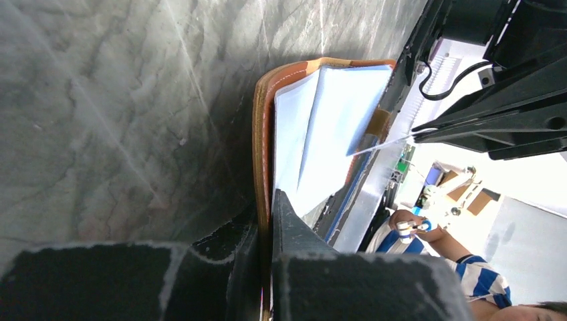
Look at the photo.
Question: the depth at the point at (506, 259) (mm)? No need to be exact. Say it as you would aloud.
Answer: Two thousand one hundred sixty-nine millimetres

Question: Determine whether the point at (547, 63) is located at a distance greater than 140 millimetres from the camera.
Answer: Yes

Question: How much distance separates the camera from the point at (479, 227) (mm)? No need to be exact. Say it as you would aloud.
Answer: Two thousand two hundred fifty-nine millimetres

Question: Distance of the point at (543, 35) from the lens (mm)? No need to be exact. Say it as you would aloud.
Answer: Two hundred ninety-three millimetres

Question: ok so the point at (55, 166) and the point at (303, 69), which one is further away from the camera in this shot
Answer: The point at (303, 69)

